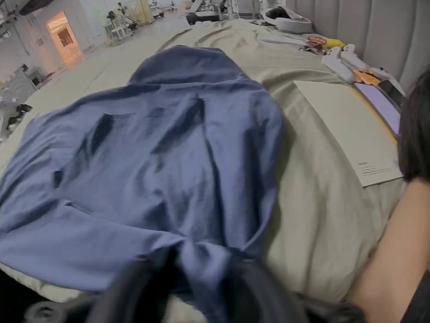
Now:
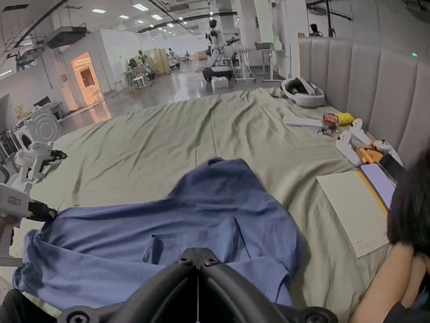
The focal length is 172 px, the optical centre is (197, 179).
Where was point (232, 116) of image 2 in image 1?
[199, 37]
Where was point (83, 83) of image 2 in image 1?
[61, 43]
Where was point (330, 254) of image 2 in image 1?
[317, 171]
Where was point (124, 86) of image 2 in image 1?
[104, 40]
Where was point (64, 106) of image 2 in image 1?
[43, 70]
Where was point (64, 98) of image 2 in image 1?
[42, 62]
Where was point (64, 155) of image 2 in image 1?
[29, 108]
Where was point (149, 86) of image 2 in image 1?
[129, 36]
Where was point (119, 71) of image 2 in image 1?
[97, 25]
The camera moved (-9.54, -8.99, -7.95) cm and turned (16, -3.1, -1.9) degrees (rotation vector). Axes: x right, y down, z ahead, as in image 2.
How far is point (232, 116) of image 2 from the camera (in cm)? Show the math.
Same point in image 1: (199, 37)
Lens distortion: too large to triangulate
Depth by eye: about 66.5 cm
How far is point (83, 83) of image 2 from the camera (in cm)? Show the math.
Same point in image 1: (61, 43)
Lens distortion: too large to triangulate
Depth by eye: about 559.7 cm
